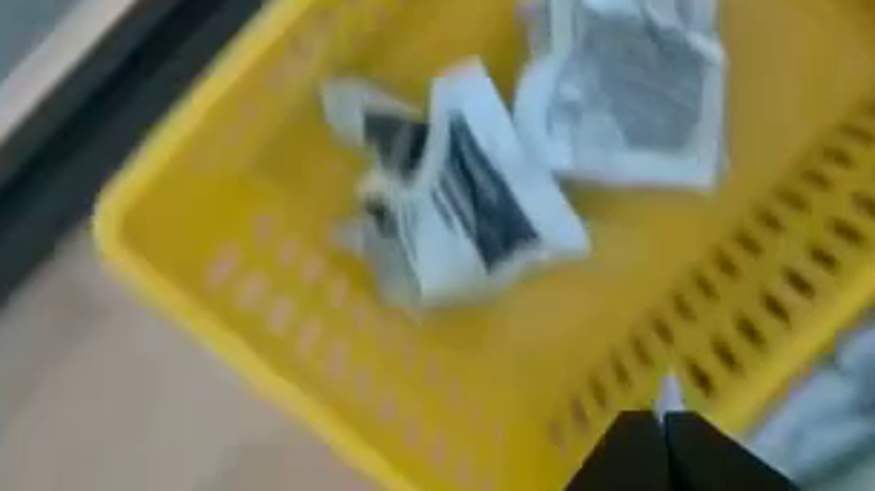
Quick check: width of the small silvery packet seen at (621, 96) (centimetres)? Round it. Spell it out. Four centimetres.
What is the Euclidean distance between the white packet seen at (466, 225) and the small silvery packet seen at (621, 96) (centimetres)? Round it. Spell it out. Four centimetres.
